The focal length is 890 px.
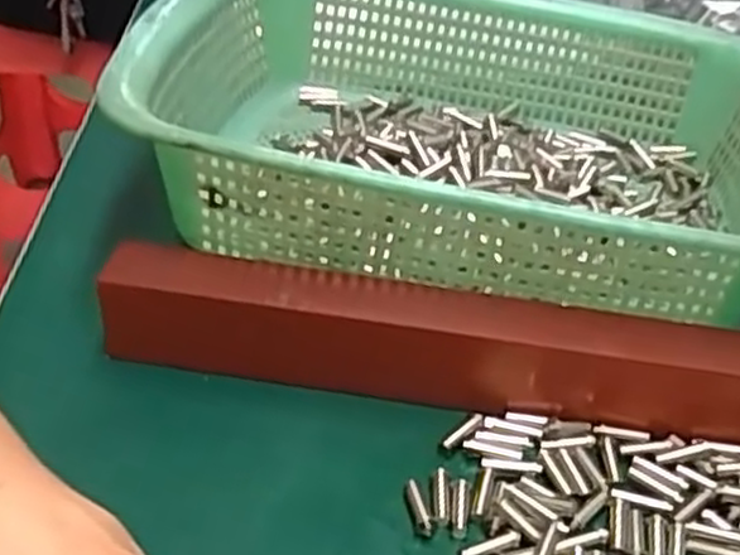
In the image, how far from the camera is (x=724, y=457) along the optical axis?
12.25 inches

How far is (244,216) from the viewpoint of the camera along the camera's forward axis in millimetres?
351

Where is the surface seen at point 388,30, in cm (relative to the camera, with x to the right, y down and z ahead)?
(1.1, -13.5, 49.6)

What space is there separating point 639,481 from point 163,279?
0.18m

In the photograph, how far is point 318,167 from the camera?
313 mm

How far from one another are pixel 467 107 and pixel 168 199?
0.683ft

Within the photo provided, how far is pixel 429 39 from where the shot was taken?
1.621 feet

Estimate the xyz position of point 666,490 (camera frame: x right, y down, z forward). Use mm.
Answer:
(104, 75, 302)

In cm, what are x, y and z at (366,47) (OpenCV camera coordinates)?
(0.0, -12.7, 50.2)

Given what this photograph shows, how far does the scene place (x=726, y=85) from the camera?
460 mm

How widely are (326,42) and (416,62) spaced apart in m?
0.05

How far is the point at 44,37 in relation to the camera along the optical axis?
1282 millimetres

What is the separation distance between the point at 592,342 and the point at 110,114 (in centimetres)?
19.0

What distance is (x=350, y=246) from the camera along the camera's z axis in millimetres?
348

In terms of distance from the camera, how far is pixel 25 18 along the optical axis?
1263 mm

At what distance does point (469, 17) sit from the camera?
483 mm
